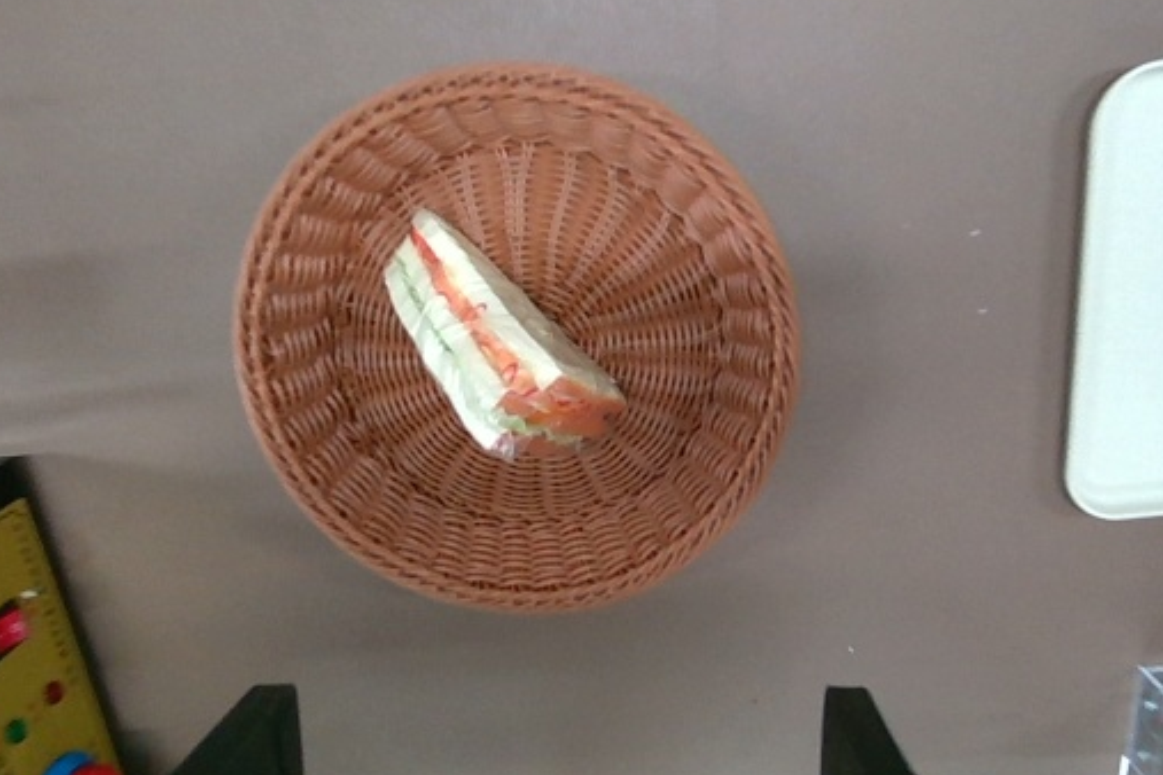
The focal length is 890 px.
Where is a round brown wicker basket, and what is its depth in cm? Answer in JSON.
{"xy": [570, 175], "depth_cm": 47.8}
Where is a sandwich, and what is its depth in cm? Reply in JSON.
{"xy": [524, 390], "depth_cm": 40.3}
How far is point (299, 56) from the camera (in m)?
0.466
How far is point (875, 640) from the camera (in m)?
0.585
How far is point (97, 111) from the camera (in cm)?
47.4
